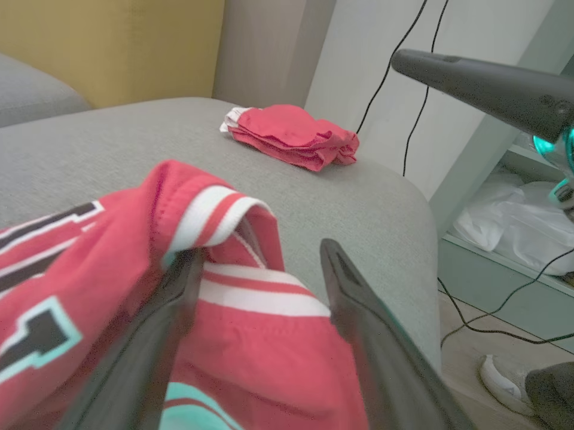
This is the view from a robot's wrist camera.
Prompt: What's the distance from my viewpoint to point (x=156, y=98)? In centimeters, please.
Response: Around 61.4 centimeters.

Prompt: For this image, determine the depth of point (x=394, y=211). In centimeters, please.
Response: Around 37.4 centimeters.

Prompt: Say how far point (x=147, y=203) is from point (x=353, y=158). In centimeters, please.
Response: Around 39.1 centimeters.

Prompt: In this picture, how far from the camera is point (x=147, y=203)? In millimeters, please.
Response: Around 84 millimeters.

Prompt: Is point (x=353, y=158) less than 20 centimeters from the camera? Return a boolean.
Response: False

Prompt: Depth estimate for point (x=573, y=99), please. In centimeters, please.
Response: Around 12.9 centimeters.

